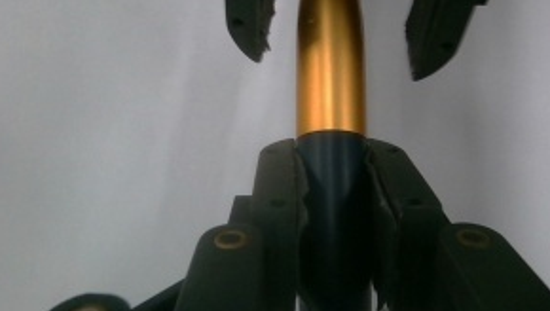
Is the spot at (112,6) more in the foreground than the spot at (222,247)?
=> no
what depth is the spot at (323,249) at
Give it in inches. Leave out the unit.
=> 3.0
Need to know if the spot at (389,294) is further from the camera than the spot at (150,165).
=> no
